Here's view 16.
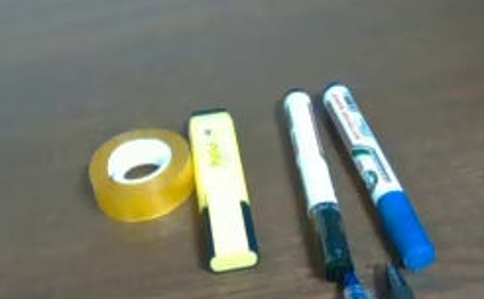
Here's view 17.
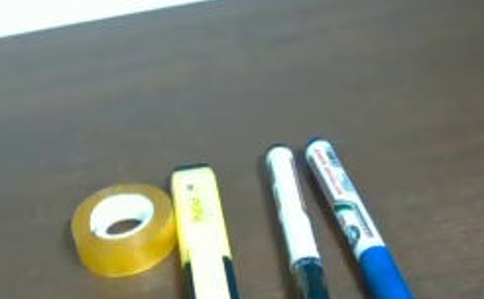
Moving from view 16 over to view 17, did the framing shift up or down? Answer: up
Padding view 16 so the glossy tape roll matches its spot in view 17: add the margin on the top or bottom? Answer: top
